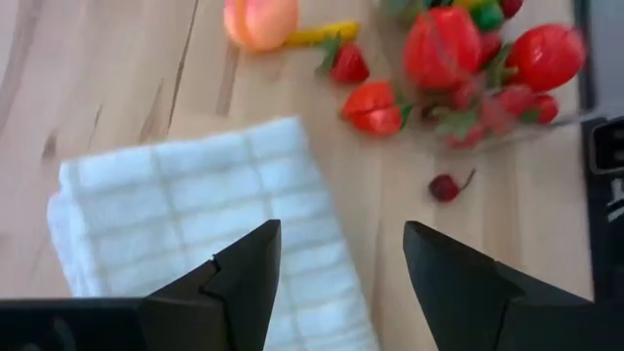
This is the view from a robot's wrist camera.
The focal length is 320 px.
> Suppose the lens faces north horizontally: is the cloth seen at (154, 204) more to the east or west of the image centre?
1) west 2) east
1
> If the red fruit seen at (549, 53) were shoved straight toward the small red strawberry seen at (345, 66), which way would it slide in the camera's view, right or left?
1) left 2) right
1
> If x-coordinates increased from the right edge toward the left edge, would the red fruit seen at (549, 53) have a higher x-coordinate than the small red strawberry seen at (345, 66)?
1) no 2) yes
1
